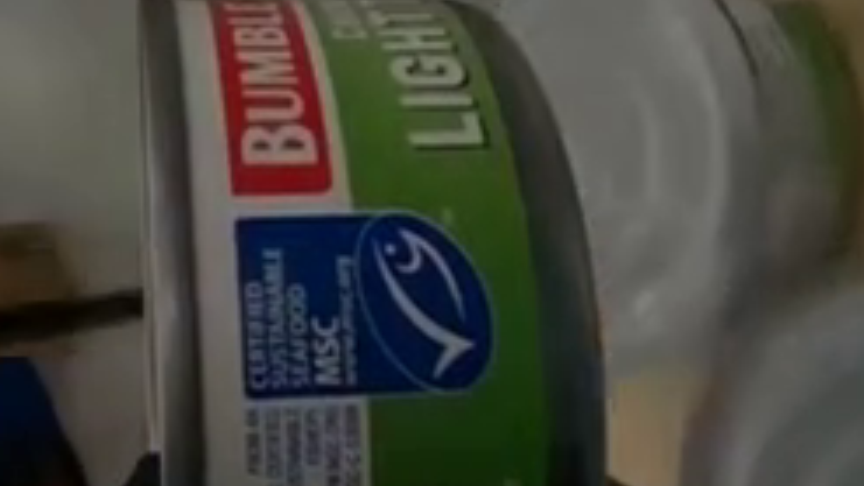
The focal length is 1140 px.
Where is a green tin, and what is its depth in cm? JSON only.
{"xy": [362, 400], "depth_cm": 8.2}
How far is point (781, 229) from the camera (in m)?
0.19
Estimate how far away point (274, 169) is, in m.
0.09
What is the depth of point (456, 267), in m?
0.08
